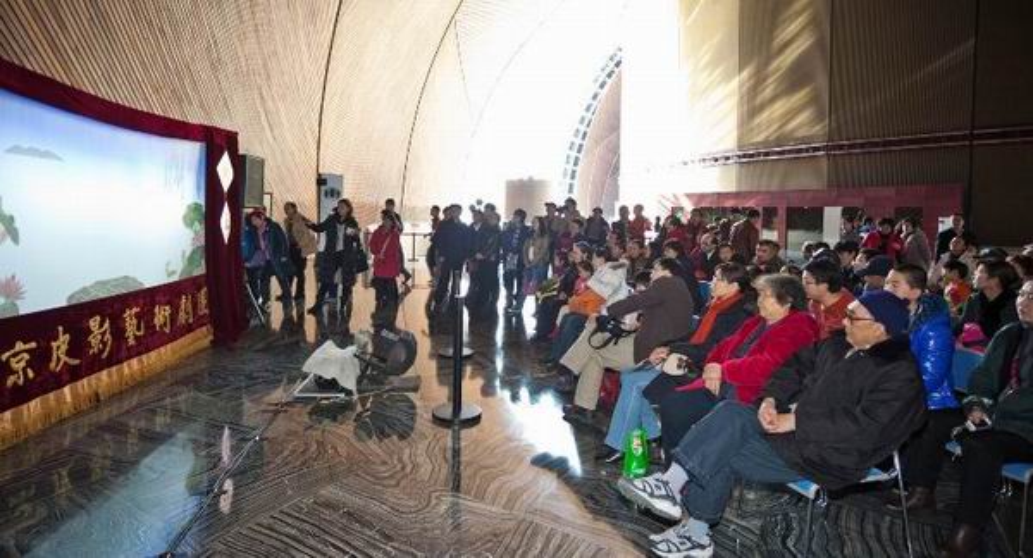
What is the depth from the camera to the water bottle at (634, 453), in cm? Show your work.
Edge pixels: (635, 428), (635, 478)
Actual size across the view ≈ 28.3 cm
Size in the image = 478 - 428 = 50 px
Focal length ≈ 660 px
Depth = focal length · actual size / size in the image = 660 · 28.3 / 50 = 373.6 cm
